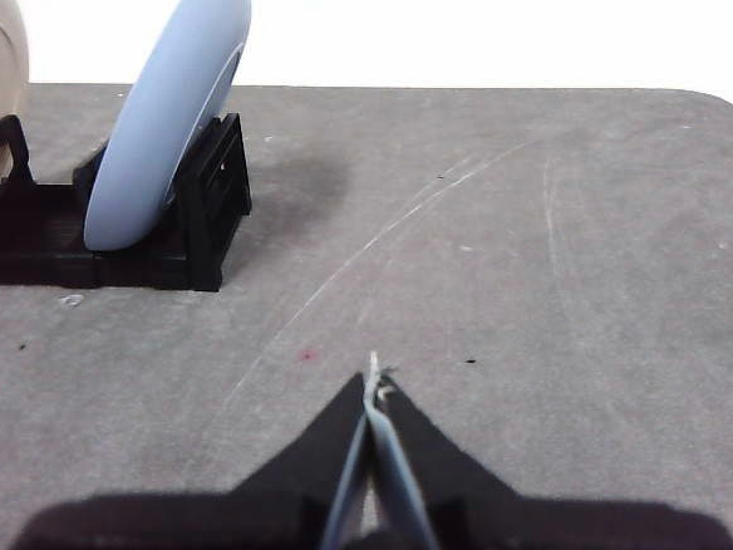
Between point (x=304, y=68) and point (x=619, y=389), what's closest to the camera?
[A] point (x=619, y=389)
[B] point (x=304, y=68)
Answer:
[A]
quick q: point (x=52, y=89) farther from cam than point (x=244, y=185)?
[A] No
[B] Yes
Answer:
[B]
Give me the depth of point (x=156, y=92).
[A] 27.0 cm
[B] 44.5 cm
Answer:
[A]
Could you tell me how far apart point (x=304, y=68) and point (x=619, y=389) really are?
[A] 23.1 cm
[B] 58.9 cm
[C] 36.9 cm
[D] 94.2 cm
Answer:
[B]
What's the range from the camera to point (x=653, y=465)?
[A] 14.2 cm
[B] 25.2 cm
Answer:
[B]
